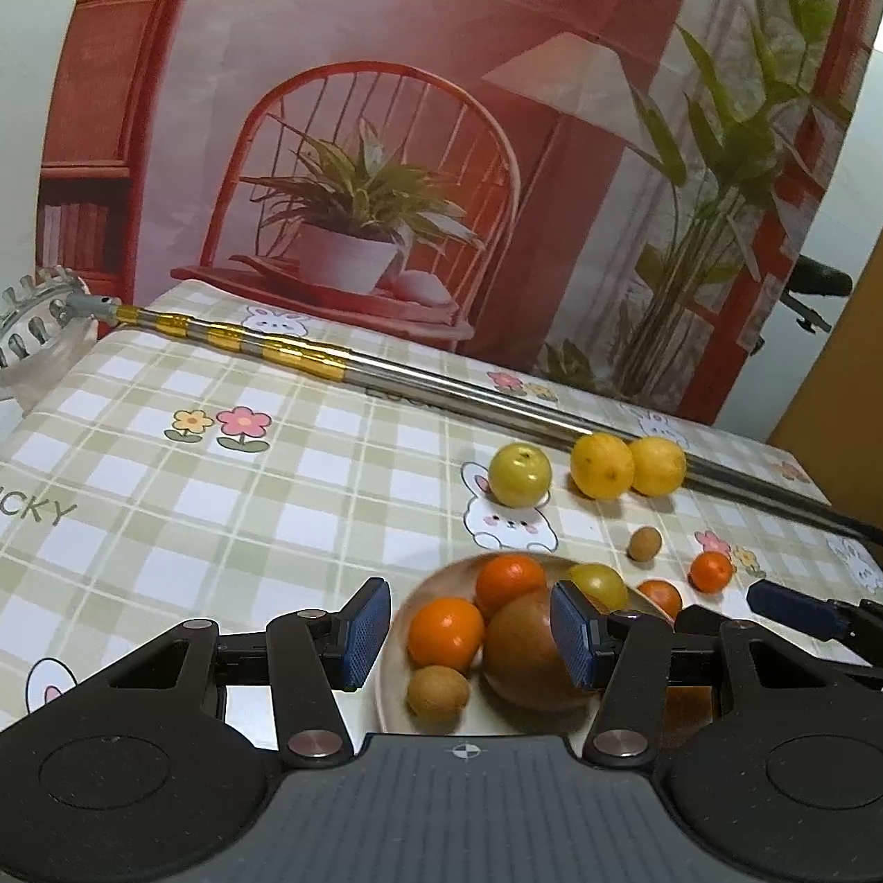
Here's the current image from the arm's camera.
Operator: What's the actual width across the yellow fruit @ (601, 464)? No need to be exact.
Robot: 53 mm
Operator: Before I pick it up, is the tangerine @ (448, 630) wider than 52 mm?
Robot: nope
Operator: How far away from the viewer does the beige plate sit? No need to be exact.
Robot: 226 mm
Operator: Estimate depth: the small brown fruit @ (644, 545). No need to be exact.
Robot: 368 mm
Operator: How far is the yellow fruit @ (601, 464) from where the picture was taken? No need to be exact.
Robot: 396 mm
